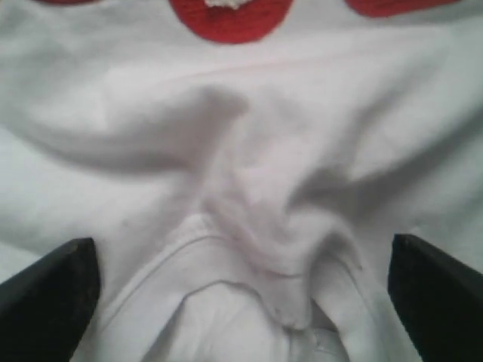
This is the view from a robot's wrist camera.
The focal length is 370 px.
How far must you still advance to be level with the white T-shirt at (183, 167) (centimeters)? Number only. 1.4
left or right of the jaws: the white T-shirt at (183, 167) left
